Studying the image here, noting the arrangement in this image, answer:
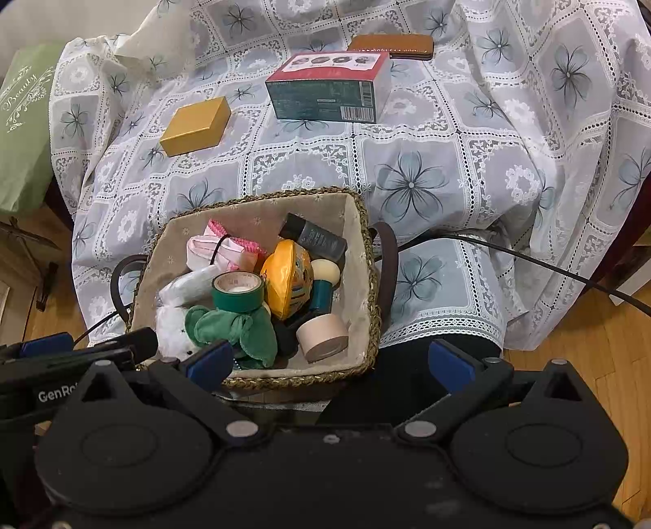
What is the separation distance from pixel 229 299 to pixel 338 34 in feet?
1.776

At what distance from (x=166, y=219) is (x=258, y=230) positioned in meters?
0.123

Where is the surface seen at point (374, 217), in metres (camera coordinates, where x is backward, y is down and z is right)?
(-0.316, -0.052, 0.043)

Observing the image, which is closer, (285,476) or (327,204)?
(285,476)

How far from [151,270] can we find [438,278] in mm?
305

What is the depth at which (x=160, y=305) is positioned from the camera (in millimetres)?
284

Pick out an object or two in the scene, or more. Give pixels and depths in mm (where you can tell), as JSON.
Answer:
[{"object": "white plush toy", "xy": [173, 325], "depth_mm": 260}, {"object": "yellow box", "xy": [195, 125], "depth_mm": 359}, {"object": "woven basket", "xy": [368, 261], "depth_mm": 257}, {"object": "black cable", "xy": [528, 261]}, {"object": "red-and-teal carton", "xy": [327, 85], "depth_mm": 310}, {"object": "beige roll", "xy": [323, 335], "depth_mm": 272}]

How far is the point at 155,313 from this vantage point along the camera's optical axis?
0.916ft

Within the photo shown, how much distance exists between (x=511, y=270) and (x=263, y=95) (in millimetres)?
459

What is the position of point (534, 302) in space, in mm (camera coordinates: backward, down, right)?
(-346, 49, 274)

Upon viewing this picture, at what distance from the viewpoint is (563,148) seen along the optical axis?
0.257m

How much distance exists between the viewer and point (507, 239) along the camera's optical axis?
1.146 ft

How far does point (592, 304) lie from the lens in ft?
2.292

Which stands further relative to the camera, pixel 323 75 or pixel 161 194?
pixel 161 194

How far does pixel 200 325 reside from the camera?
0.245 metres

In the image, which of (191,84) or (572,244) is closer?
(572,244)

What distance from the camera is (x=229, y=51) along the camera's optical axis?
0.504m

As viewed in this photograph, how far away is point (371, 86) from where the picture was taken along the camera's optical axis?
294 mm
